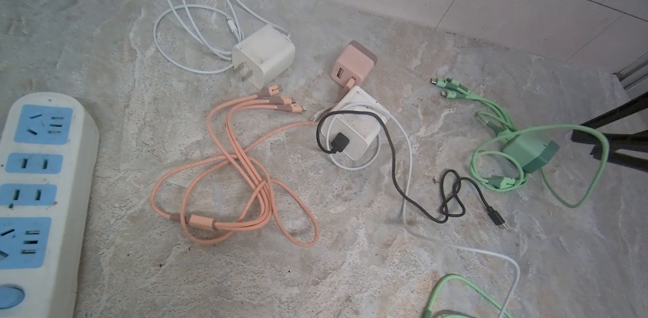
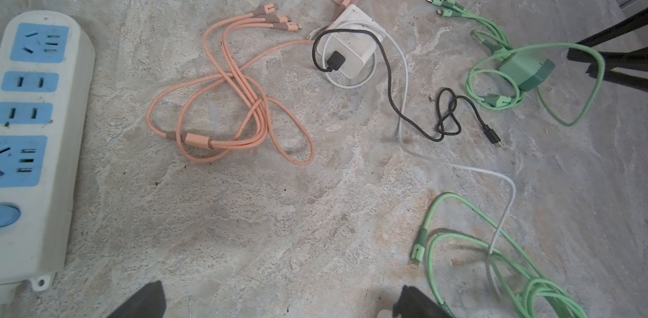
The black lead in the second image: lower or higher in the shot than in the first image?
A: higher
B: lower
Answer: A
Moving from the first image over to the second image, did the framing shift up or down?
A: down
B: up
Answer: A
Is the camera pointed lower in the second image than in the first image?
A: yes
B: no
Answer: A
